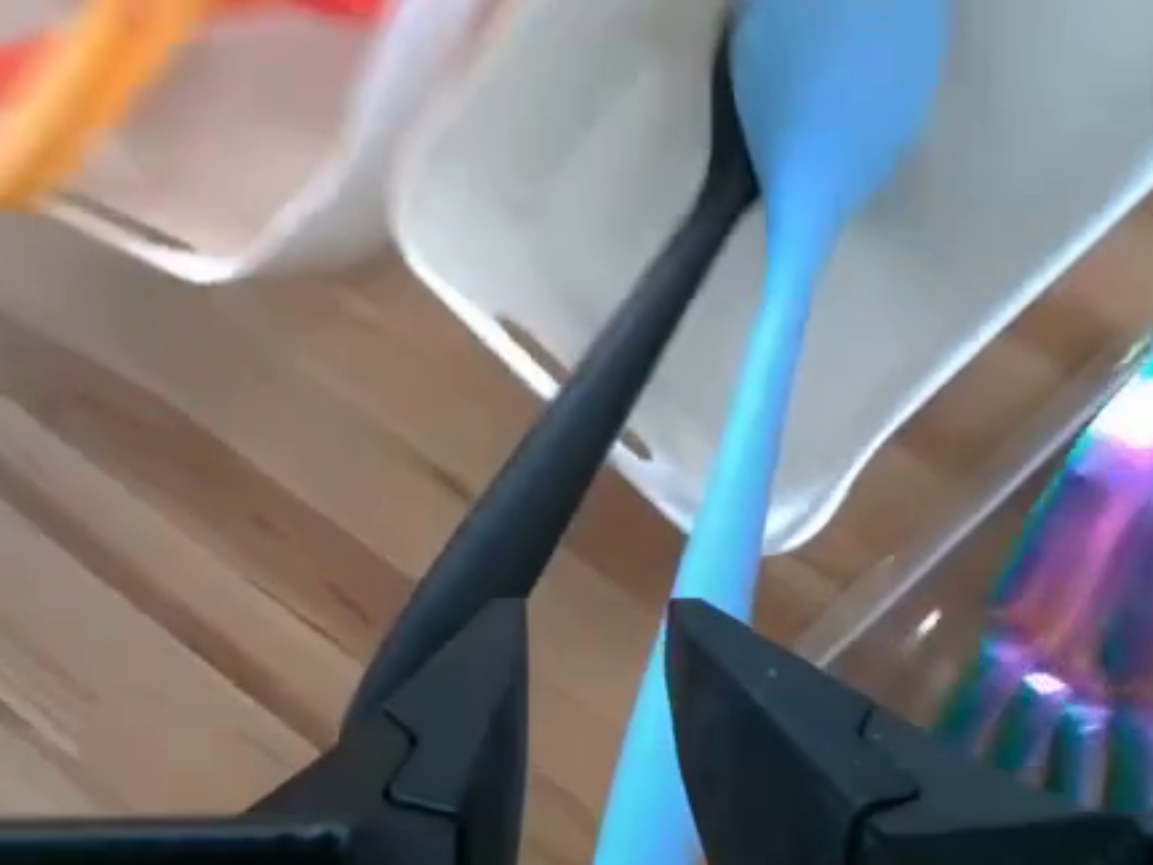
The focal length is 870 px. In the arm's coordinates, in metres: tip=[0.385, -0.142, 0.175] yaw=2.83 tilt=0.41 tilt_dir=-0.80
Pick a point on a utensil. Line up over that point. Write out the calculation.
Utensil: pixel (839, 57)
Spot straight below the gripper: (765, 450)
Offset right in the image: about 0.018 m
Offset up in the image: about 0.104 m
Image right, in the arm's axes = (cos(yaw), sin(yaw)) = (cos(2.83), sin(2.83)) = (-0.952, 0.307)
Image up, in the arm's axes = (-sin(yaw), cos(yaw)) = (-0.307, -0.952)
Move = offset right * image right + offset up * image up = 0.018 * (-0.952, 0.307) + 0.104 * (-0.307, -0.952) = (-0.049, -0.093) m
Target = tip + move = (0.385, -0.142) + (-0.049, -0.093) = (0.336, -0.235) m
Length of the move = sqrt((-0.049)^2 + (-0.093)^2) = 0.105 m
Already lined up (within 0.02 m)? 0.105 >= 0.02, so no
